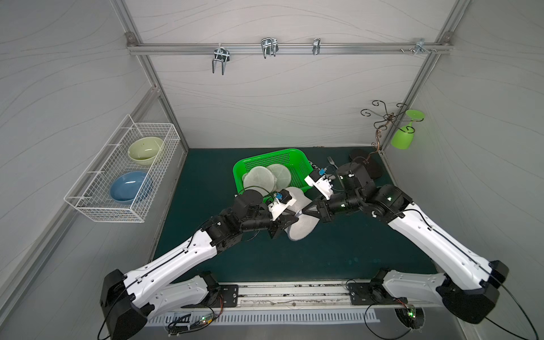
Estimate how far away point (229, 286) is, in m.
0.763
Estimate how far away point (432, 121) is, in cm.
89.6
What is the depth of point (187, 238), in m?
0.492
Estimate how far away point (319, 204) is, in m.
0.565
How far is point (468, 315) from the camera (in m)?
0.421
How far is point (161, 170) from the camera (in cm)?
69.9
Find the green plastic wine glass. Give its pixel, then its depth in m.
(403, 138), 0.965 m
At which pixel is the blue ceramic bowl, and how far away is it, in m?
(124, 188), 0.659 m
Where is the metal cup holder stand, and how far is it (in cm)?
(391, 117), 91.7 cm
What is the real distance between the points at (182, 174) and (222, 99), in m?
0.457
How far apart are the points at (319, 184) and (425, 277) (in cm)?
36.2
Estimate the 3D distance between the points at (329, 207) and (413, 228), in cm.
20.2
